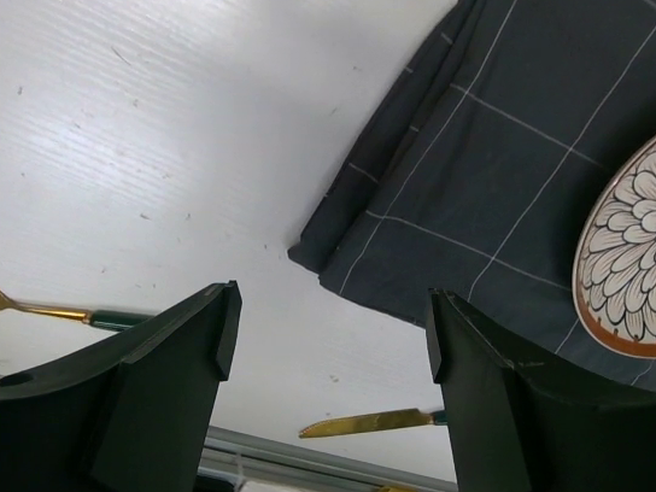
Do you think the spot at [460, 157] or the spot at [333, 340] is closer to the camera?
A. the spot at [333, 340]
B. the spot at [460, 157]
B.
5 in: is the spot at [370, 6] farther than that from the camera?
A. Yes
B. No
A.
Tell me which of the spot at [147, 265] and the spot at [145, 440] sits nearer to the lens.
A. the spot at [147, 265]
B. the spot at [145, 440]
B.
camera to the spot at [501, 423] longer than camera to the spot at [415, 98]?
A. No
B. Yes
A.
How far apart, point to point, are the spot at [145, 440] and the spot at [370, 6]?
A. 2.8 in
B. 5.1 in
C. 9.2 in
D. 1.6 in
C.
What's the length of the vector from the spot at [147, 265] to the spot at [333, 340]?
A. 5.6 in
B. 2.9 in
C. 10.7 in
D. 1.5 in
A.
